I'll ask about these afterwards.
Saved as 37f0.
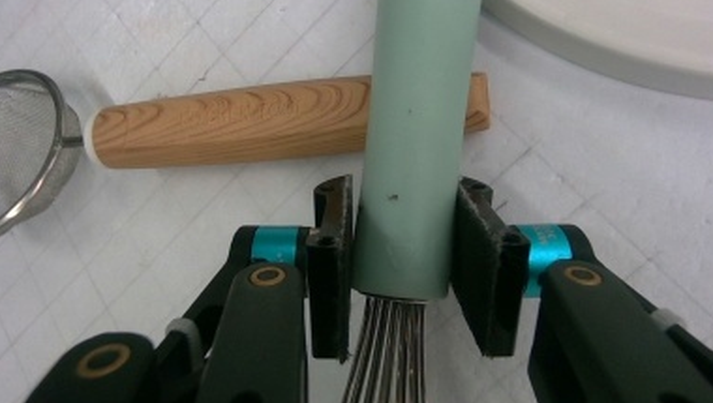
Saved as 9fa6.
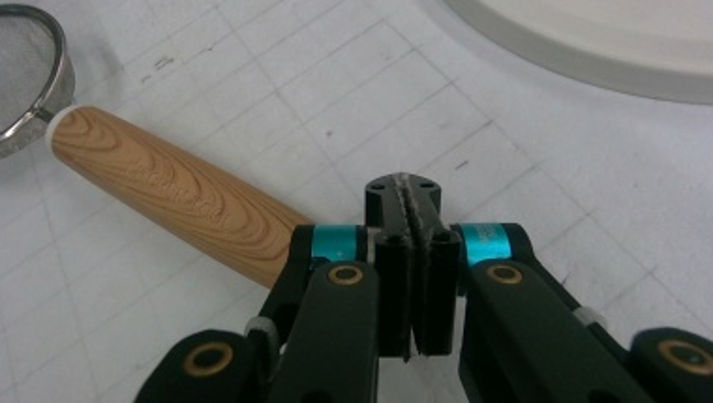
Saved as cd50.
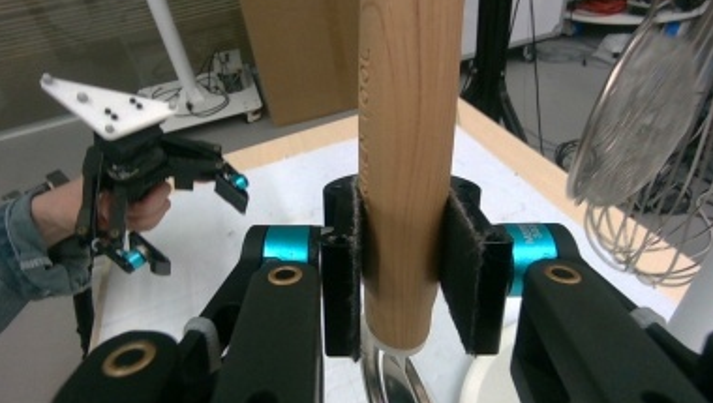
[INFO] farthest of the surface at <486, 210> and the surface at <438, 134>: The surface at <486, 210>.
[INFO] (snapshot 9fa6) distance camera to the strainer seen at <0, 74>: 18.5 cm.
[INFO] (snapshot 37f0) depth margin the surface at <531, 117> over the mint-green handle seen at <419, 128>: 3.3 cm.
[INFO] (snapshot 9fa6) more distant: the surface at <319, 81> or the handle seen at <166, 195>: The surface at <319, 81>.
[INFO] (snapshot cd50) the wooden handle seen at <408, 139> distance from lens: 8.1 cm.
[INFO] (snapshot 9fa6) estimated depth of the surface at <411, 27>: 14.6 cm.
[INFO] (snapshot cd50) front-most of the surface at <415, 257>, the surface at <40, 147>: The surface at <415, 257>.
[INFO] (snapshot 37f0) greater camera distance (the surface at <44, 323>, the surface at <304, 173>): The surface at <44, 323>.
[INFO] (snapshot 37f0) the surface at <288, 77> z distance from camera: 13.6 cm.
